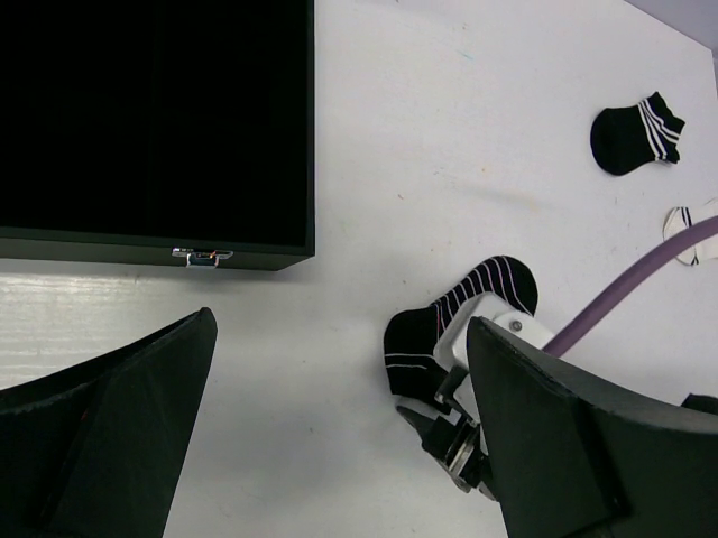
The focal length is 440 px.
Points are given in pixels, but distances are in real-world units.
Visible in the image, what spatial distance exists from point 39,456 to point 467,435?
8.36 inches

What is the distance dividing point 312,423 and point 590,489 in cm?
27.9

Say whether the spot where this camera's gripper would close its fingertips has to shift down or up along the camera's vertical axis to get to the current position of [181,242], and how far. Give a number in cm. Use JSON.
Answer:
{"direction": "up", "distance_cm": 3.3}

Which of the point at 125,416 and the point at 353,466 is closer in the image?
the point at 125,416

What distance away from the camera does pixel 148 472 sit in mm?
103

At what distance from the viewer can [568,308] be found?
47.2cm

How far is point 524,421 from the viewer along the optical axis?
0.099 metres

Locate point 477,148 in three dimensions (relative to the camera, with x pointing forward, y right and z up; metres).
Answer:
(0.438, 0.120, 0.124)

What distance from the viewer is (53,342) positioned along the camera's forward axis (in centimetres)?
26.1

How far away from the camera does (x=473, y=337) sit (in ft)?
0.469

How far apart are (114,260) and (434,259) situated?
25.5 centimetres

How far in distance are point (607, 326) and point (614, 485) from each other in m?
0.501

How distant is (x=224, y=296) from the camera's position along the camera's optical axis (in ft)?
1.019

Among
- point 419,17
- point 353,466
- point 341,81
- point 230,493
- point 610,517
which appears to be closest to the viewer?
point 610,517

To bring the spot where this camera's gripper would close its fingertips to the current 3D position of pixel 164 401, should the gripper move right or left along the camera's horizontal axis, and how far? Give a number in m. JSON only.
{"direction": "left", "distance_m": 0.043}

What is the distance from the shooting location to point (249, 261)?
0.282 metres

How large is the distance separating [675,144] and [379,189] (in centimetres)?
49.0

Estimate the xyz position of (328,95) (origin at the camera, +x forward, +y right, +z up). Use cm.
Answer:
(36.7, -2.4, 14.8)

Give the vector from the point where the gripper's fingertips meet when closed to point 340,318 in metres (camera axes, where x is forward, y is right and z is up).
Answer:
(0.200, -0.007, -0.020)

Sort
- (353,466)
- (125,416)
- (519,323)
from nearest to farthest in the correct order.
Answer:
(125,416), (519,323), (353,466)

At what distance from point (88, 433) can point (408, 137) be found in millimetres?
368

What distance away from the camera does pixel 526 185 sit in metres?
0.465

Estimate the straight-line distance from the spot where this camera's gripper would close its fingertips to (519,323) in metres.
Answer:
0.103

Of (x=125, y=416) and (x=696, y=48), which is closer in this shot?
(x=125, y=416)

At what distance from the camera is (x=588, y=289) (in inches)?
19.34

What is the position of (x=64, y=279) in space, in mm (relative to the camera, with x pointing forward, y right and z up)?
(267, -180, -5)
